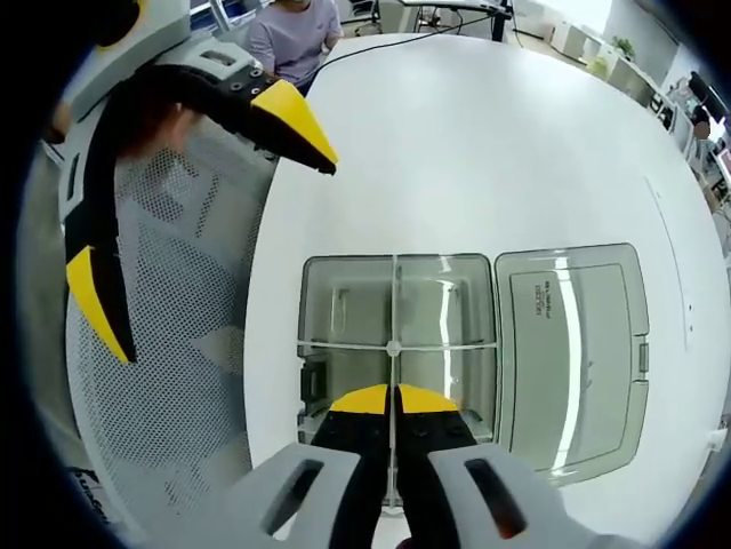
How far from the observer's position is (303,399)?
0.419 ft

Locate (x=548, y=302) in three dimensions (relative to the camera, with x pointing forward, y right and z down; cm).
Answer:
(12.9, 10.7, 1.6)

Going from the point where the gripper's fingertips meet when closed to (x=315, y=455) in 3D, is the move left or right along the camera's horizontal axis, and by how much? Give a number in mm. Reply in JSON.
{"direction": "left", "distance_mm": 30}

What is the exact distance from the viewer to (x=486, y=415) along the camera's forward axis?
121 mm

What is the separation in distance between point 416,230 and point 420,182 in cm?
5.2

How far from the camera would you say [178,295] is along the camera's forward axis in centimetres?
16.0

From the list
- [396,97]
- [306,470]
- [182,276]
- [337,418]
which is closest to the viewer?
[306,470]

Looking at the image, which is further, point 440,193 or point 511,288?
point 440,193

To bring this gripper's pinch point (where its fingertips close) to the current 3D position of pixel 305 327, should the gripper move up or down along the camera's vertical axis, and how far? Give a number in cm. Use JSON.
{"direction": "up", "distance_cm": 2.5}

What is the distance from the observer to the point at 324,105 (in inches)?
10.55

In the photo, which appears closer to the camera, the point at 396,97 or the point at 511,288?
the point at 511,288

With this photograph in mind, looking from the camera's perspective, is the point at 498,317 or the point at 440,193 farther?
the point at 440,193

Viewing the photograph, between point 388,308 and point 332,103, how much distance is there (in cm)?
29.0

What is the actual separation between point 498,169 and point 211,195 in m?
0.291

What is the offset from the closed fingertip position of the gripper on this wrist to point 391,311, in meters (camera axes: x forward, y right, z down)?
(0.052, -0.005, -0.030)

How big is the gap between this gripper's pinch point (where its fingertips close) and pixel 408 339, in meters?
0.046

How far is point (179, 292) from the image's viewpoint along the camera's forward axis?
161mm

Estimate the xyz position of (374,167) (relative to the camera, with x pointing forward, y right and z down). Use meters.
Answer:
(0.223, -0.009, -0.109)

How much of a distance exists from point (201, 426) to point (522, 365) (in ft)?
0.904

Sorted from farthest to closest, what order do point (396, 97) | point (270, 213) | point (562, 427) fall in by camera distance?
1. point (396, 97)
2. point (270, 213)
3. point (562, 427)

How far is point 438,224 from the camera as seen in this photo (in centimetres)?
19.8

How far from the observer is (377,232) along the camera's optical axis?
0.660ft

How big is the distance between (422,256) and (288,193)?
0.164 meters

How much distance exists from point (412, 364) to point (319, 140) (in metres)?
0.152

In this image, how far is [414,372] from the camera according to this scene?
0.165 meters

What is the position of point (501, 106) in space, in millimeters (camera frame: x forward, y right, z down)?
(242, 165, -236)

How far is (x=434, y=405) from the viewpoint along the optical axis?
3.27 inches
